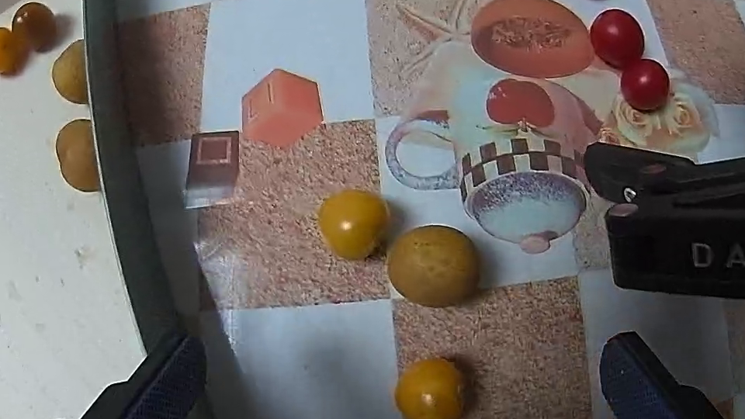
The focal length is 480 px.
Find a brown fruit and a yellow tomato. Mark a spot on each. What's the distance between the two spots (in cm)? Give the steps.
Brown fruit: pixel (433, 265), depth ≈ 13.7 cm
Yellow tomato: pixel (429, 391), depth ≈ 13.6 cm
Gap across the image ≈ 3.9 cm
Depth gap = 13.7 − 13.6 = 0.1 cm
Distance = √(gap across the image² + depth gap²) = √(3.9² + 0.1²) = 3.9 cm
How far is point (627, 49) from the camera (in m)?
0.169
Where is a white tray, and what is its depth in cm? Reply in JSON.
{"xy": [7, 364], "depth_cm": 13.6}
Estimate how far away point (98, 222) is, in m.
0.155
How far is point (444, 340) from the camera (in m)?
0.154
